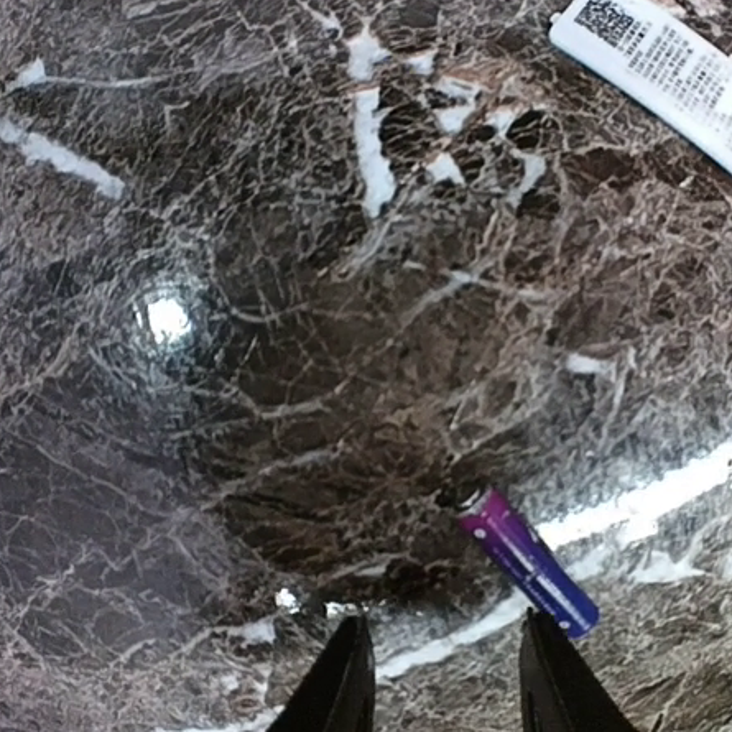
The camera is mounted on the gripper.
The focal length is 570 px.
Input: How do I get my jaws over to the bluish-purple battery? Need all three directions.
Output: Right: 0.6 in, up: 0.1 in, forward: 0.7 in
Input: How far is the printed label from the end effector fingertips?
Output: 4.8 in
